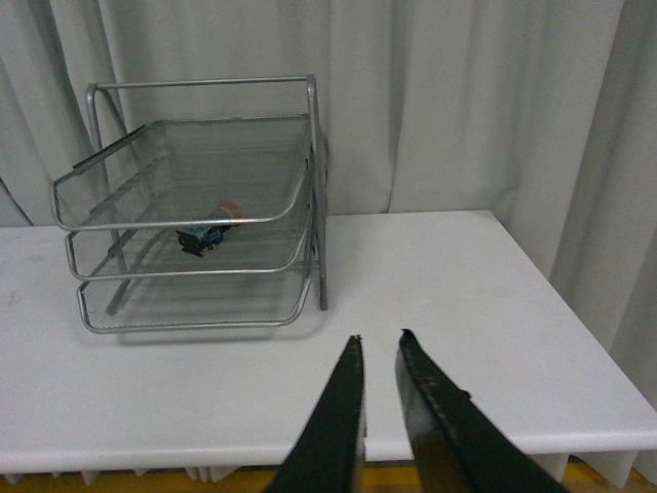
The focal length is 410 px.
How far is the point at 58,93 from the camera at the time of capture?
0.61m

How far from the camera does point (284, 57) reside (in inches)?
24.15

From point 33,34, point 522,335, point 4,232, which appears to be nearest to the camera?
point 522,335

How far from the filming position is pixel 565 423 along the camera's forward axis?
0.38 m

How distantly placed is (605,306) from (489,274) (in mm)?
350

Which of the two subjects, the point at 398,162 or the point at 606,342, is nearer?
the point at 398,162

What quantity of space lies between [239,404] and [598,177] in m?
0.69

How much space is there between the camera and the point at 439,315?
52.6cm

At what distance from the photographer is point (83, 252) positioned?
467 millimetres

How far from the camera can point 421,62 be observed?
61.6 centimetres

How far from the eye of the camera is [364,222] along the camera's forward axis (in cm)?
75.2

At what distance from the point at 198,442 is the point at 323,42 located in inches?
21.73

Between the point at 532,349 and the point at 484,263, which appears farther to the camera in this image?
the point at 484,263

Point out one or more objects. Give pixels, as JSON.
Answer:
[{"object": "button", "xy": [207, 231]}, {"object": "rack", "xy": [196, 205]}]

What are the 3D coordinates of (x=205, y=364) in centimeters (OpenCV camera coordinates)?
(-13.9, 12.7, 46.2)

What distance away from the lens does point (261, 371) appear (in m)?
0.45

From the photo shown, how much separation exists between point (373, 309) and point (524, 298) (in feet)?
0.68

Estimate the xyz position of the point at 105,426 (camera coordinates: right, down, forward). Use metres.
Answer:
(-0.218, 0.171, 0.394)
